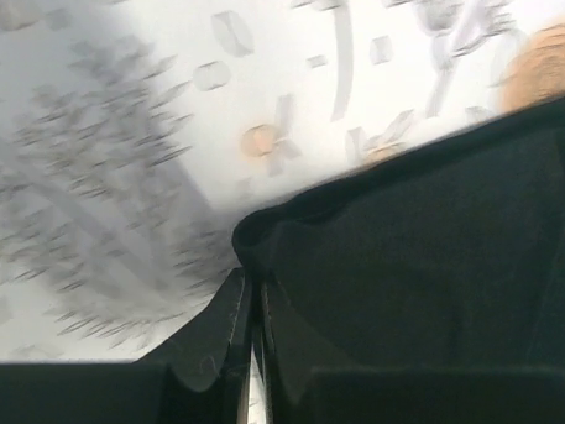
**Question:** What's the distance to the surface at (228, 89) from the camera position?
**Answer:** ~125 millimetres

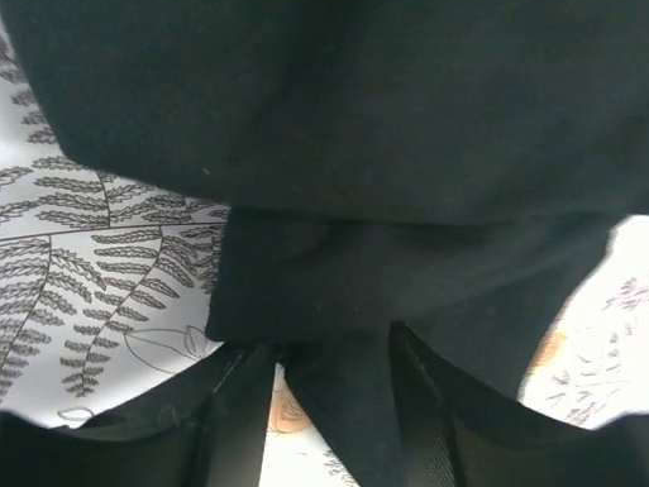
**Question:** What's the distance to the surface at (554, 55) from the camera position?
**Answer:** ~135 millimetres

